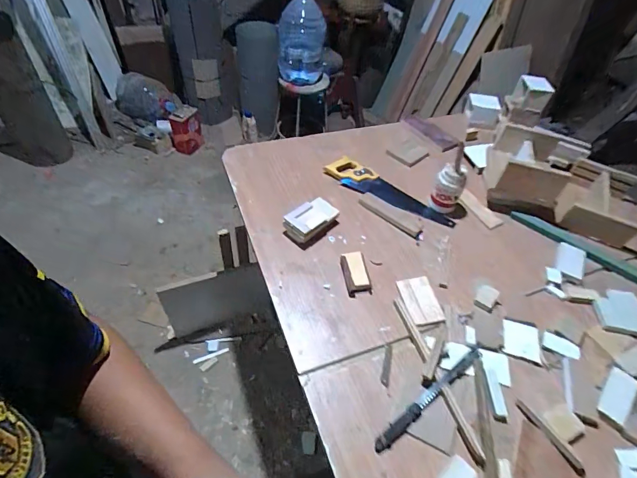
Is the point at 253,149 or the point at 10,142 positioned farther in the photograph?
the point at 10,142

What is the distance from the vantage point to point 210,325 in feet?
5.01

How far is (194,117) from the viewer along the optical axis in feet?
6.68

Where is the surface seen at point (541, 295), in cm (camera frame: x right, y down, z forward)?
(54.0, 13.8, 89.2)

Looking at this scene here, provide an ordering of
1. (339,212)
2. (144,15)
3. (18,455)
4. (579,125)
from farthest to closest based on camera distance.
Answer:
(579,125), (144,15), (339,212), (18,455)

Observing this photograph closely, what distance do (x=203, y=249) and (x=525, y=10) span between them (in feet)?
7.04

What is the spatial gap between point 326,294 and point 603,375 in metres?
0.60

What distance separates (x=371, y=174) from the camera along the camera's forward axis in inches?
43.93

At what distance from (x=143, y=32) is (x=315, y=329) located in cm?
207.8

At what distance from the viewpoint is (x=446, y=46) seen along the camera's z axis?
2.26m

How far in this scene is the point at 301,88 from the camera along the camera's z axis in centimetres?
188.0

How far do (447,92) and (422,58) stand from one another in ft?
0.92

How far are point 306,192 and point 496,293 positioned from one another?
0.57 m

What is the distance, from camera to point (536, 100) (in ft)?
4.26

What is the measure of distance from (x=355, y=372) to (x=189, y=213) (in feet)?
4.70

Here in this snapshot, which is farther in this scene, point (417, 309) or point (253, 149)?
point (253, 149)

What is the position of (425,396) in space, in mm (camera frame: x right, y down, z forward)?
(203, 301, 702)

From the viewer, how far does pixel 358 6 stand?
1873 millimetres

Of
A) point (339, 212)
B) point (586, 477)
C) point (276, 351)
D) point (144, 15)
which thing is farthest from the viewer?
point (144, 15)

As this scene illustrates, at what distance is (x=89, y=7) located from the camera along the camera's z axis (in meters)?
1.87

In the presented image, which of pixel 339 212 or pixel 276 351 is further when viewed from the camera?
pixel 276 351

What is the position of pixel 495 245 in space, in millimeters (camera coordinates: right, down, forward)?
(472, 18, 980)

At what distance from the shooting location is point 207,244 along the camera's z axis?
71.51 inches
